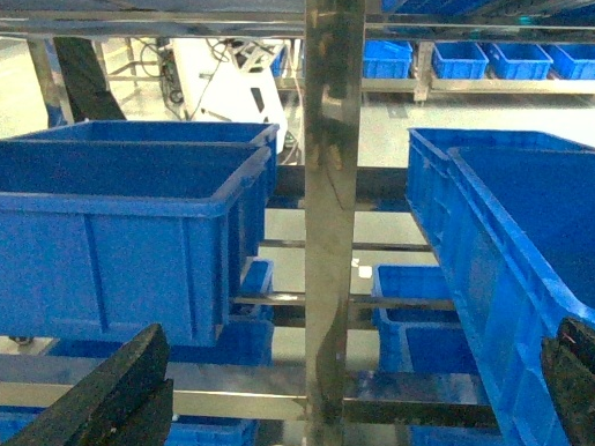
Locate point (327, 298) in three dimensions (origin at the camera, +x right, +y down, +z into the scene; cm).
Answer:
(2.6, 6.4, 39.3)

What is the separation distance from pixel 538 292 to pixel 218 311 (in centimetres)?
32.8

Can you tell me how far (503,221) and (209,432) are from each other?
1.782 ft

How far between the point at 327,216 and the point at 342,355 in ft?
0.487

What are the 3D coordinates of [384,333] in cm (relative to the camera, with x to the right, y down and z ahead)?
(19.4, 24.8, 103.6)

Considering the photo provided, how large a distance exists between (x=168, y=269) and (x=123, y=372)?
417 millimetres

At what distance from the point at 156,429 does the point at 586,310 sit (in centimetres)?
28.4

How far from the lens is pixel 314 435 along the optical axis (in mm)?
493

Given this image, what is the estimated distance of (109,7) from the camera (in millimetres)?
513

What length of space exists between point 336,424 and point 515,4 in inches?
19.45

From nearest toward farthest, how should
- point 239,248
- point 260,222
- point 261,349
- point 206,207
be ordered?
point 206,207, point 239,248, point 260,222, point 261,349

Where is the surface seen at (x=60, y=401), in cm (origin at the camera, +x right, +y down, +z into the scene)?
(-3.7, 2.8, 7.5)

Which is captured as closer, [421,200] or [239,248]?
[239,248]

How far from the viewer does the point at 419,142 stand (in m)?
0.888

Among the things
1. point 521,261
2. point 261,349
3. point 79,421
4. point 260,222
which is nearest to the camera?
point 79,421

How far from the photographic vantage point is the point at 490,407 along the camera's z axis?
1.467 ft

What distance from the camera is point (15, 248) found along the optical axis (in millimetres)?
495

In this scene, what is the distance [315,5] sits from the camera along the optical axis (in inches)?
11.06

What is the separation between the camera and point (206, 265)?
1.590ft

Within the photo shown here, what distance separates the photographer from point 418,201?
899 millimetres

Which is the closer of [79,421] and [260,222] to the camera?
[79,421]

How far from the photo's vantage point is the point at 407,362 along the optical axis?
2.897 ft

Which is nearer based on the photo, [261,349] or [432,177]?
[432,177]
